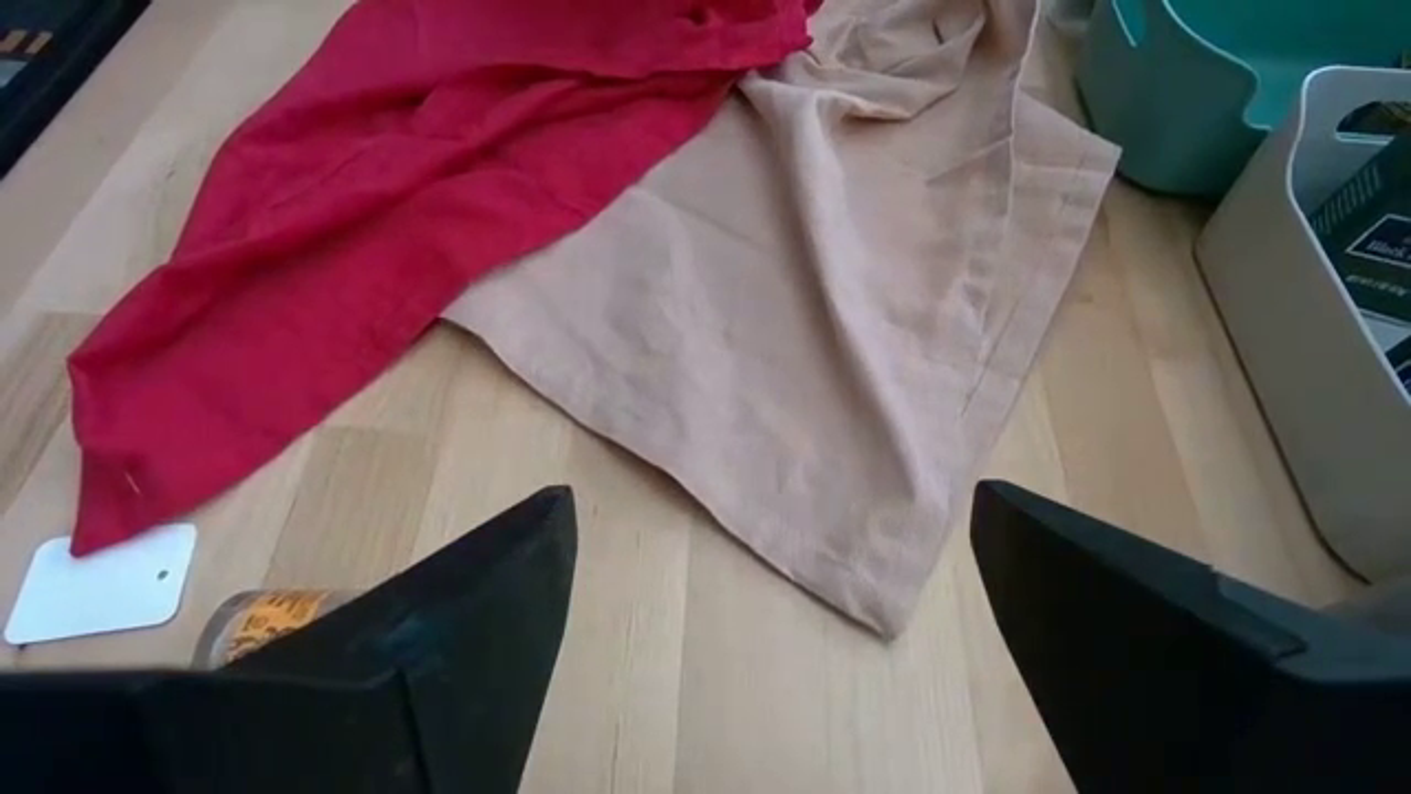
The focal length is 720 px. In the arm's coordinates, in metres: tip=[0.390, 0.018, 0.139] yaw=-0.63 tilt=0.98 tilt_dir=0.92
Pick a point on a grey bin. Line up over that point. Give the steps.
Grey bin: pixel (1334, 400)
Spot straight below the gripper: (726, 716)
Error right in the picture ≈ 0.216 m
Error up in the picture ≈ 0.099 m
Picture right, in the arm's axes = (cos(yaw), sin(yaw)) = (cos(-0.63), sin(-0.63)) = (0.808, -0.589)
Picture up, in the arm's axes = (-sin(yaw), cos(yaw)) = (0.589, 0.808)
Move = error right × picture right + error up × picture up = 0.216 × (0.808, -0.589) + 0.099 × (0.589, 0.808) = (0.233, -0.047) m
Goal = tip + move = (0.390, 0.018) + (0.233, -0.047) = (0.623, -0.029) m
Distance to move = √(0.233² + (-0.047)²) = 0.238 m
Lined up already (within 0.02 m)? 0.238 ≥ 0.02, so no
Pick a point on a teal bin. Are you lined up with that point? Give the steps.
Teal bin: pixel (1193, 65)
Spot straight below the gripper: (726, 716)
Error right in the picture ≈ 0.192 m
Error up in the picture ≈ 0.237 m
Picture right, in the arm's axes = (cos(yaw), sin(yaw)) = (cos(-0.63), sin(-0.63)) = (0.808, -0.589)
Picture up, in the arm's axes = (-sin(yaw), cos(yaw)) = (0.589, 0.808)
Move = error right × picture right + error up × picture up = 0.192 × (0.808, -0.589) + 0.237 × (0.589, 0.808) = (0.295, 0.078) m
Goal = tip + move = (0.390, 0.018) + (0.295, 0.078) = (0.685, 0.096) m
Distance to move = √(0.295² + 0.078²) = 0.305 m
Lined up (within 0.02 m)? 0.305 ≥ 0.02, so no
